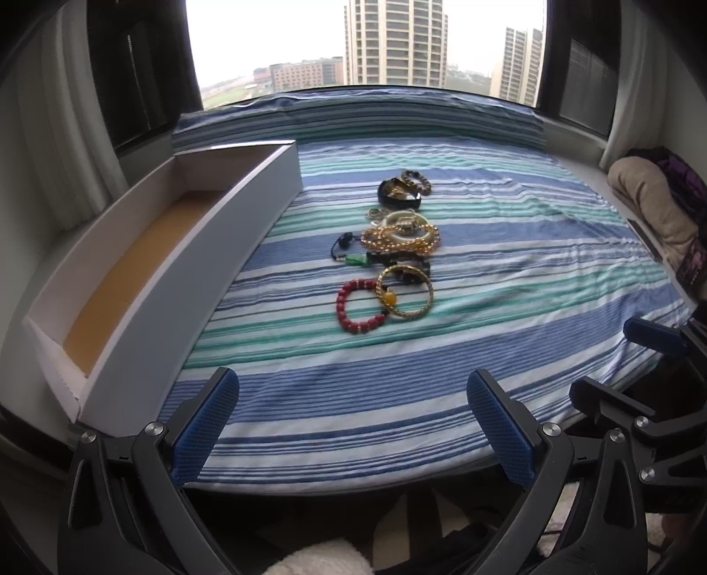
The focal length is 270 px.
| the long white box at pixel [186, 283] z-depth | 25.3 cm |
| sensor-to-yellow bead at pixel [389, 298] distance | 30.1 cm |
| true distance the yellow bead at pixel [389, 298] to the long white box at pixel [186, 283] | 22.4 cm |
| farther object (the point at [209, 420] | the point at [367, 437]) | the point at [367, 437] |
